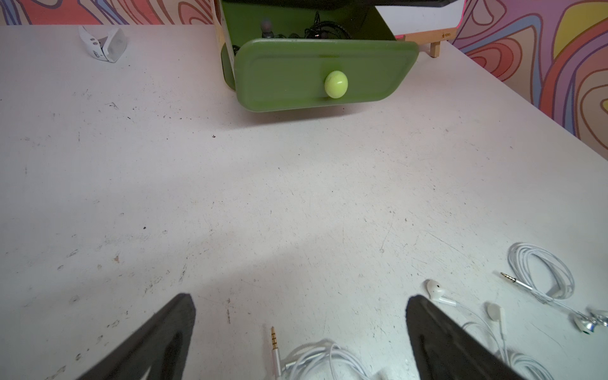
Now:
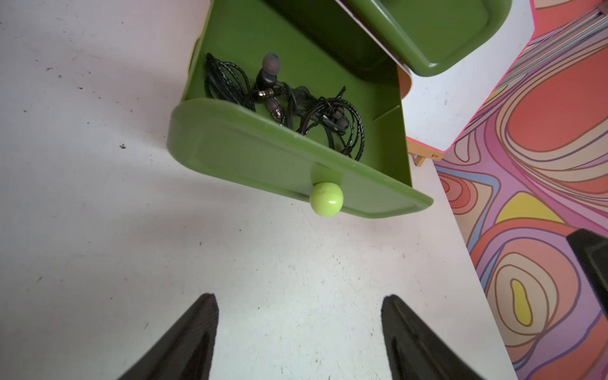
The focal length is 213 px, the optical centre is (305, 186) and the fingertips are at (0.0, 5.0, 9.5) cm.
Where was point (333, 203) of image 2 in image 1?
[339, 83]
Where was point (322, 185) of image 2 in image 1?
[328, 75]
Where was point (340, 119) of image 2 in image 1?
[327, 36]
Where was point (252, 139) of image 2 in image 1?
[277, 59]
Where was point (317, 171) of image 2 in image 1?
[323, 66]
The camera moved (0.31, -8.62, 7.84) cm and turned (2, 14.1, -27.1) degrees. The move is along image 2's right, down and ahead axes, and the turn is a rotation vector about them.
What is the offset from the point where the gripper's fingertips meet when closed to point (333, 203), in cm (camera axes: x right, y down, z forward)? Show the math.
In image 1: (339, 83)
Lens distortion: small, but non-square pixels can throw off triangulation
Depth ≈ 14.2 cm
Right of the camera = (x − centre x) × depth / focal length = (333 − 305) × 14.2 / 213 = 1.9 cm
Down from the camera = (y − centre y) × depth / focal length = (203 − 186) × 14.2 / 213 = 1.1 cm
From the fingertips = (right, down, depth) − fingertips = (1.9, 1.1, 14.2) − (0.0, 5.0, 9.5) = (1.9, -3.9, 4.7) cm
Is that point where the fingertips would close? no
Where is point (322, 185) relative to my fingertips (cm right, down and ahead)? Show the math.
In image 1: (328, 75)
Lens distortion: small, but non-square pixels can throw off triangulation
Depth ≈ 14.3 cm
Right of the camera = (x − centre x) × depth / focal length = (322 − 305) × 14.3 / 213 = 1.1 cm
Down from the camera = (y − centre y) × depth / focal length = (185 − 186) × 14.3 / 213 = -0.1 cm
From the fingertips = (right, down, depth) − fingertips = (1.1, -0.1, 14.3) − (0.0, 5.0, 9.5) = (1.1, -5.1, 4.8) cm
Is that point where the fingertips would close? no
